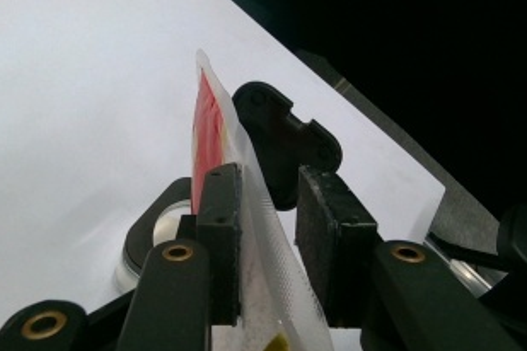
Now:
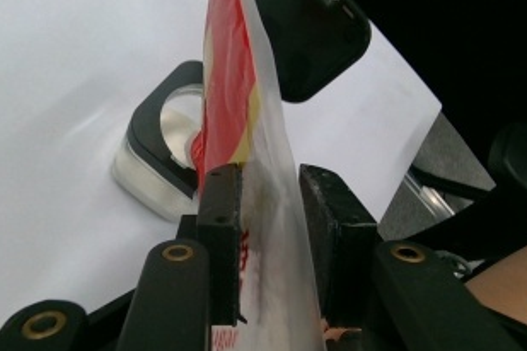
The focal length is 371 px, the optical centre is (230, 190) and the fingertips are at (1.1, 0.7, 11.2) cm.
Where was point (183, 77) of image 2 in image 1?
[176, 194]
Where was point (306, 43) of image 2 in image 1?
[286, 161]
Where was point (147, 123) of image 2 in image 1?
[141, 242]
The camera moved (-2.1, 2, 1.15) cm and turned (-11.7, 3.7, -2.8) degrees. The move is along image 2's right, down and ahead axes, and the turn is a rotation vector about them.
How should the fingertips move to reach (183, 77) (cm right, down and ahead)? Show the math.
Match in image 1: (176, 194)
Lens distortion: small
With the camera's turn undone = (176, 194) rotated by (11.7, -3.7, 2.8) degrees = (152, 114)
Disparity in y = 114 - 77 = 37 px
Pixels from centre = 114 - 190 = -76 px
Depth = (focal length * move down - pixels from centre * move ahead) / disparity = (371 * 2 - (-76) * 1.15) / 37 = (742 - (-87.4)) / 37 = 829.4 / 37 = 22.4 cm
Right of the camera = (x - centre x) * depth / focal length = (183 - 230) * 22.4 / 371 = -2.8 cm
Down from the camera = (y - centre y) * depth / focal length = (77 - 190) * 22.4 / 371 = -6.8 cm
From the fingertips = (right, down, depth) - fingertips = (-2.8, -6.8, 22.4) - (1.1, 0.7, 11.2) = (-3.9, -7.5, 11.2) cm
Between the fingers? no
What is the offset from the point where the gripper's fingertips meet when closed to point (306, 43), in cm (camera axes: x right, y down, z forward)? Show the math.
Match in image 1: (286, 161)
Lens distortion: small
With the camera's turn undone = (286, 161) rotated by (11.7, -3.7, 2.8) degrees = (267, 85)
Disparity in y = 85 - 43 = 42 px
Pixels from centre = 85 - 190 = -105 px
Depth = (focal length * move down - pixels from centre * move ahead) / disparity = (371 * 2 - (-105) * 1.15) / 42 = (742 - (-120.75)) / 42 = 862.75 / 42 = 20.5 cm
Right of the camera = (x - centre x) * depth / focal length = (306 - 230) * 20.5 / 371 = 4.2 cm
Down from the camera = (y - centre y) * depth / focal length = (43 - 190) * 20.5 / 371 = -8.1 cm
From the fingertips = (right, down, depth) - fingertips = (4.2, -8.1, 20.5) - (1.1, 0.7, 11.2) = (3.1, -8.8, 9.3) cm
Between the fingers? no
